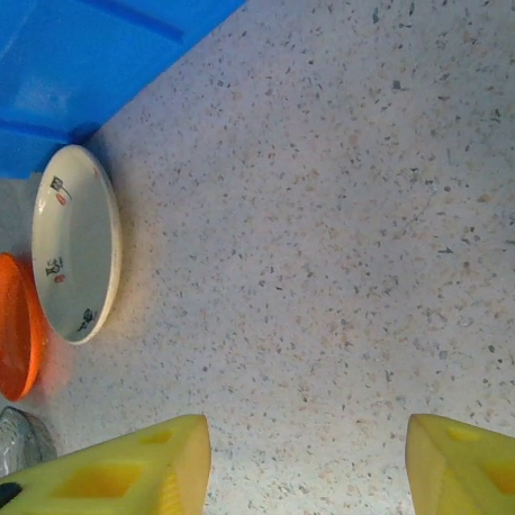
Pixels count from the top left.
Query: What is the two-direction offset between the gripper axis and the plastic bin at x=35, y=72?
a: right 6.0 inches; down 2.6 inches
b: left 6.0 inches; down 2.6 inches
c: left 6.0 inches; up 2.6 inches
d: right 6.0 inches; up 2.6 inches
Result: c
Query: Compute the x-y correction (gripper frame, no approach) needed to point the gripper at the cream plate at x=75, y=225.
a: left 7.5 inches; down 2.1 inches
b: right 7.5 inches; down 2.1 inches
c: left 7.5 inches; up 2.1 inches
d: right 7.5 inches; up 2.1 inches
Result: a
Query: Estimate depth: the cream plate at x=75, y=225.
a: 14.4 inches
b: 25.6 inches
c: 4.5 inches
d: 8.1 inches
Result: a
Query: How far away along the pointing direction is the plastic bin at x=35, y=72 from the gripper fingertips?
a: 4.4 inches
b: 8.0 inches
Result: b
